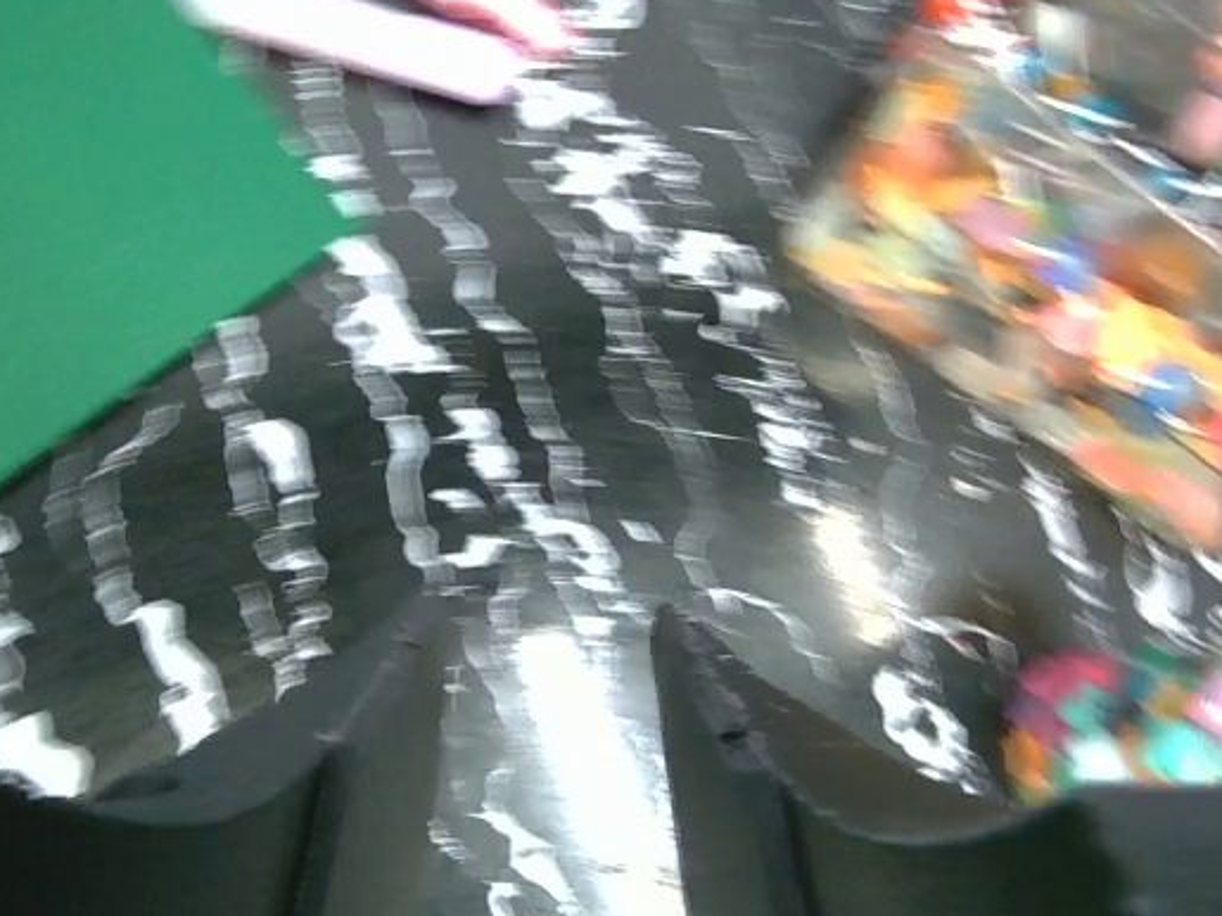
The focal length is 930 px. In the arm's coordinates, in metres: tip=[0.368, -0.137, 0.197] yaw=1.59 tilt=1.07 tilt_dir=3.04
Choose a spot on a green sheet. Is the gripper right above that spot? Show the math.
Green sheet: pixel (46, 193)
Going straight down, the gripper lands at: (447, 662)
Offset right in the image ≈ -0.143 m
Offset up in the image ≈ 0.156 m
Image right, in the arm's axes = (cos(yaw), sin(yaw)) = (cos(1.59), sin(1.59)) = (-0.019, 1.000)
Image up, in the arm's axes = (-sin(yaw), cos(yaw)) = (-1.000, -0.019)
Move = offset right × image right + offset up × image up = -0.143 × (-0.019, 1.000) + 0.156 × (-1.000, -0.019) = (-0.153, -0.146) m
Goal = tip + move = (0.368, -0.137) + (-0.153, -0.146) = (0.215, -0.283) m
Distance to move = √((-0.153)² + (-0.146)²) = 0.211 m
Lined up (within 0.02 m)? 0.211 ≥ 0.02, so no
